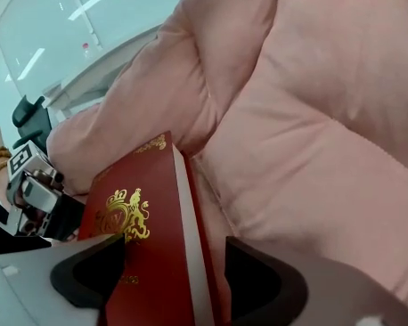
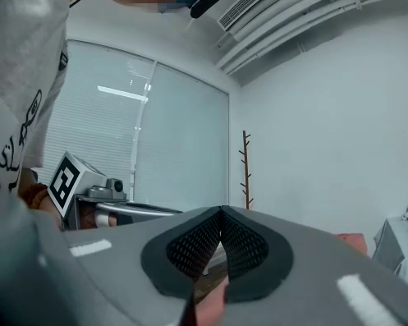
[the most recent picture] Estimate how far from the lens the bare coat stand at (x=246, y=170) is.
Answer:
The distance from the camera to the bare coat stand at (x=246, y=170) comes out to 1371 millimeters.
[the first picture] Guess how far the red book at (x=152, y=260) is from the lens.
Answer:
The estimated depth of the red book at (x=152, y=260) from the camera is 74 millimeters.
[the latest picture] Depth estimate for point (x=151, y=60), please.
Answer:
Point (x=151, y=60) is at a depth of 1034 millimeters.
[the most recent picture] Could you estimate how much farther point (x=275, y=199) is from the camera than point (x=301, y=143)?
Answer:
Depth-wise, point (x=275, y=199) exceeds point (x=301, y=143) by 236 millimeters.
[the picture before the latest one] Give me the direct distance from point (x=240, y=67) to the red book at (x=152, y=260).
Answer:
Measured in 3D, the distance from point (x=240, y=67) to the red book at (x=152, y=260) is 239 millimeters.
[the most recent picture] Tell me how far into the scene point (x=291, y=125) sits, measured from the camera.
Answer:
The camera sees point (x=291, y=125) at a depth of 1095 millimeters.
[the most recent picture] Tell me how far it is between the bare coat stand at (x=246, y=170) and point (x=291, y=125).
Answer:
Going straight from the bare coat stand at (x=246, y=170) to point (x=291, y=125) covers 719 millimeters.
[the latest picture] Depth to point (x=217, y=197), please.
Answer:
The scene depth at point (x=217, y=197) is 1442 millimeters.
